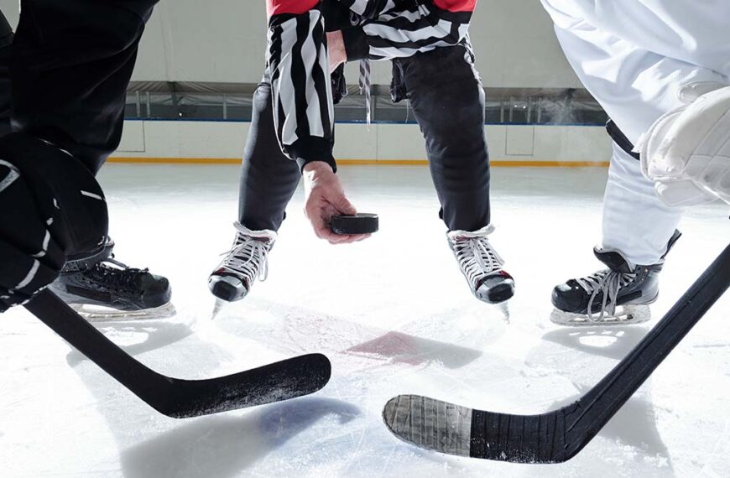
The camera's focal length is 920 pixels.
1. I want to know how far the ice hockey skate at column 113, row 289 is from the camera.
1.79 metres
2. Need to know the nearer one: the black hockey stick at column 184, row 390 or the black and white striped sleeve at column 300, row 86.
The black hockey stick
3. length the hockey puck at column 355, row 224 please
0.07 metres
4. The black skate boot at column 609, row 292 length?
0.30 metres
